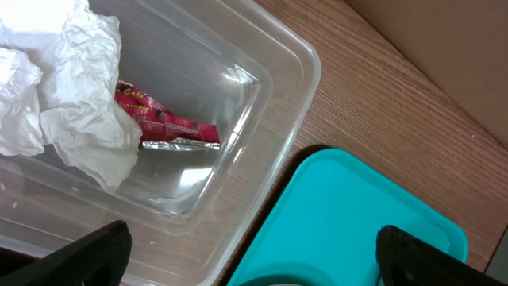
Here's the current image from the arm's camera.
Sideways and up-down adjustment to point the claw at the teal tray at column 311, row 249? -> right: 6.9 cm and down: 17.9 cm
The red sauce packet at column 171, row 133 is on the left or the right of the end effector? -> left
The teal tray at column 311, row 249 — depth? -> about 31.0 cm
